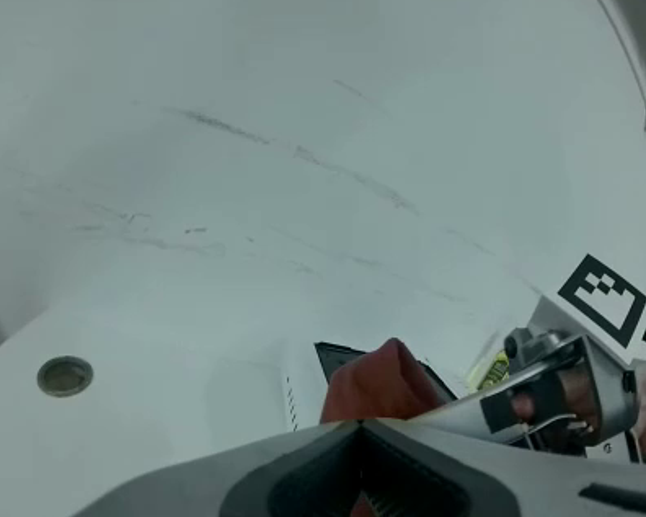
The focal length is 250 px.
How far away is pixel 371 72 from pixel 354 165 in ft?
0.444

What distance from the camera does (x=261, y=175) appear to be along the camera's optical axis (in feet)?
1.022

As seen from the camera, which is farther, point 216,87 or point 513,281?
point 513,281

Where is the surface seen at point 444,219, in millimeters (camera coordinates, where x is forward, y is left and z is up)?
(379, -197, 70)

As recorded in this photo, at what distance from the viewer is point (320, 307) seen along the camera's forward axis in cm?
36.7

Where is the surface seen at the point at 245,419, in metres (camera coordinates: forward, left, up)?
(0.250, 0.097, -0.187)

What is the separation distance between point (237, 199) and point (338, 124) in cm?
16.2

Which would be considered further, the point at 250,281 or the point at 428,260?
the point at 428,260

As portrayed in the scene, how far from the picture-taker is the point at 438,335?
435 mm

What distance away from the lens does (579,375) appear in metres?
0.083

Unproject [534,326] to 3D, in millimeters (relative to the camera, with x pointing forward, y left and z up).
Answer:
(133, -149, -44)

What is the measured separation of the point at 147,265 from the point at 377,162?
1.113ft

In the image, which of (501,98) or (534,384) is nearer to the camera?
(534,384)

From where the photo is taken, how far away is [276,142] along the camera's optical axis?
12.04 inches

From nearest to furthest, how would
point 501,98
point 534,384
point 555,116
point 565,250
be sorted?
point 534,384 → point 501,98 → point 555,116 → point 565,250

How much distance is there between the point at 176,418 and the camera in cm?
21.8

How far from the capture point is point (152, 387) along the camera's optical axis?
244 millimetres

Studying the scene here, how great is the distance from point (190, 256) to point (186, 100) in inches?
7.70

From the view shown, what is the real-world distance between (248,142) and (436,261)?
0.334 meters

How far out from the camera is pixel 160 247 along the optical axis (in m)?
0.301

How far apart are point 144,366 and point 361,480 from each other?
316 millimetres

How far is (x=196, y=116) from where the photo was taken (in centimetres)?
27.8

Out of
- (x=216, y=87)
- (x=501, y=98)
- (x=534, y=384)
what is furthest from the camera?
(x=501, y=98)
